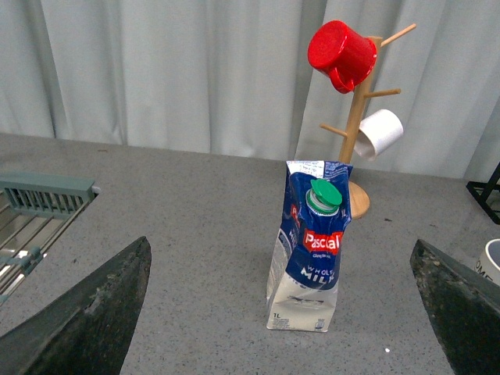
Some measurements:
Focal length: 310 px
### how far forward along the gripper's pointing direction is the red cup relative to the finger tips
about 360 millimetres

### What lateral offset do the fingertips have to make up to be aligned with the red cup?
right: 114 millimetres

